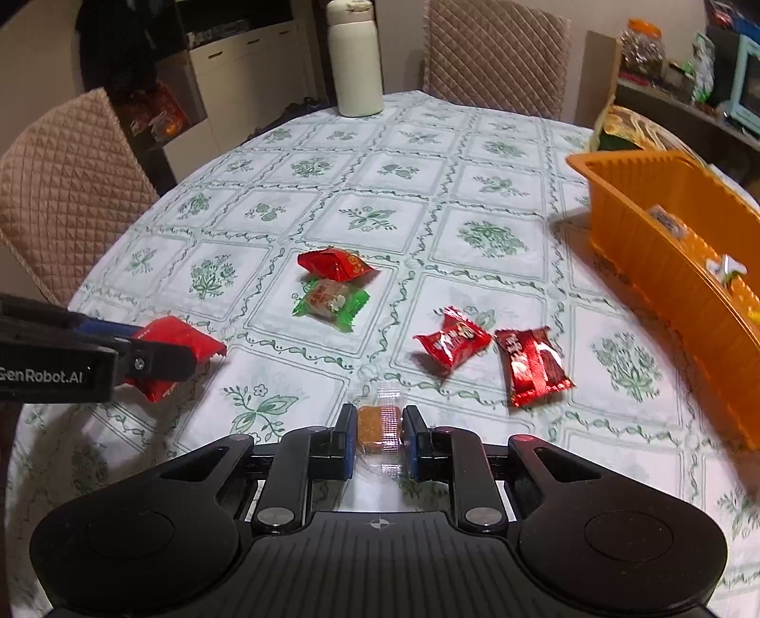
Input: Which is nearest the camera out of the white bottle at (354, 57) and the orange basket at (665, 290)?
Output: That's the orange basket.
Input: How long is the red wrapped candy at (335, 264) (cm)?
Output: 5.0 centimetres.
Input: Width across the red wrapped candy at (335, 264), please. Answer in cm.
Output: I'd estimate 2.2 centimetres.
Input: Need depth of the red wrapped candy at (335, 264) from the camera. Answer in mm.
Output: The camera is 221 millimetres from the red wrapped candy at (335, 264).
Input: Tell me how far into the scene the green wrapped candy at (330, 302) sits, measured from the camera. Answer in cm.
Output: Around 20.7 centimetres.
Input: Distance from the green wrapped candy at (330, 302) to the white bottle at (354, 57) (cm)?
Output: Straight line: 38.9 centimetres.
